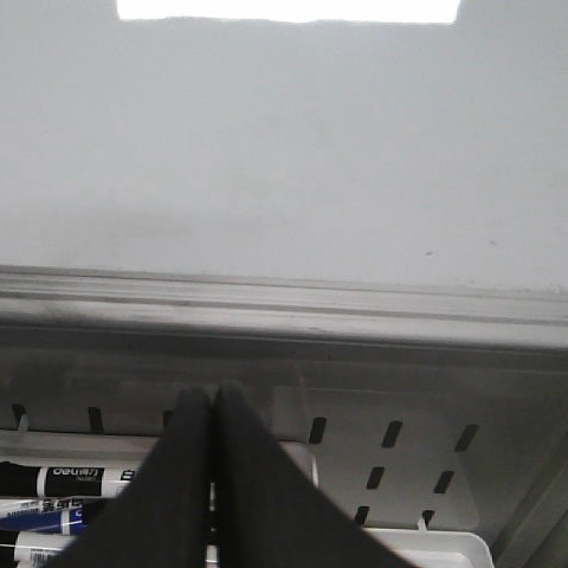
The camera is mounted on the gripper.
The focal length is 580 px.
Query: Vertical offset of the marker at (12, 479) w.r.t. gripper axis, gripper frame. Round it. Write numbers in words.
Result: down five inches
